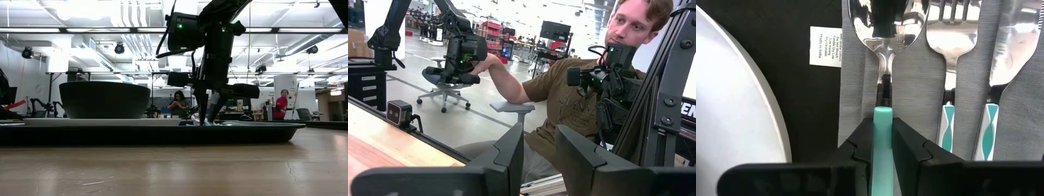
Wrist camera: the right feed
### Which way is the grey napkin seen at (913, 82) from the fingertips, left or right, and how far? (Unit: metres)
right: 0.017 metres

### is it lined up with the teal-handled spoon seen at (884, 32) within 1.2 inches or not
no

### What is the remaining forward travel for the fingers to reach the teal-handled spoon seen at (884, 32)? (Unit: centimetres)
0.8 centimetres

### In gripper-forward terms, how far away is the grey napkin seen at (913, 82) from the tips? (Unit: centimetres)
1.0 centimetres

